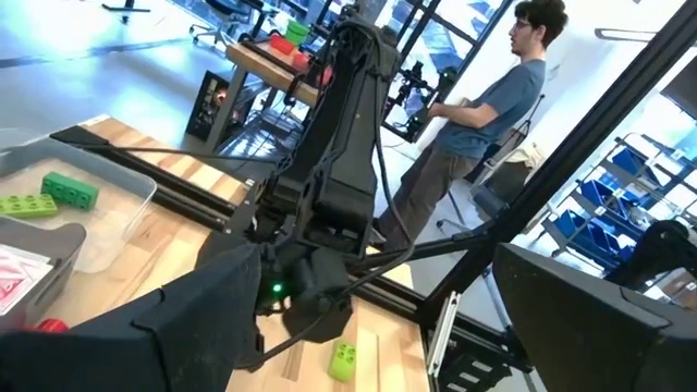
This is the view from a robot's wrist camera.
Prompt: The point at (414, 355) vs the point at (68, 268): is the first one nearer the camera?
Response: no

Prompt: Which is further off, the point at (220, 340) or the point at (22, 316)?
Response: the point at (22, 316)

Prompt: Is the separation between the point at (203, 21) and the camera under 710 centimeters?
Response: yes

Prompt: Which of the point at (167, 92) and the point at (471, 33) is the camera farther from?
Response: the point at (471, 33)

